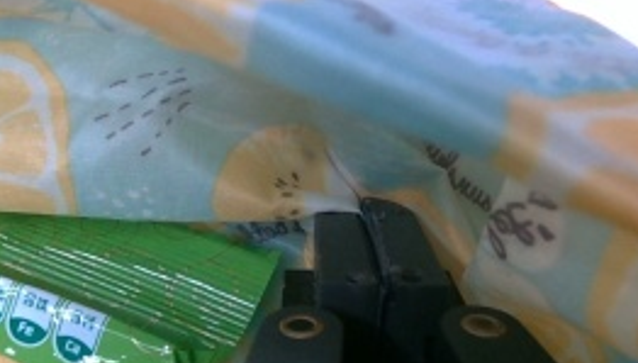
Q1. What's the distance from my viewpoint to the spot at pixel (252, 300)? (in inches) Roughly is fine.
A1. 3 in

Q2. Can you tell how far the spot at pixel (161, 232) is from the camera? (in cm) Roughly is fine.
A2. 9 cm

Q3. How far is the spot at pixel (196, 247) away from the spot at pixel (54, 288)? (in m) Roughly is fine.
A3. 0.03 m

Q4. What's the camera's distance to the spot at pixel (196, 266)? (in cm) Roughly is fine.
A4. 9 cm

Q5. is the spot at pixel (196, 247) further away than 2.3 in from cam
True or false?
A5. true

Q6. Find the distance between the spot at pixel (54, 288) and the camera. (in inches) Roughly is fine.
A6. 4 in

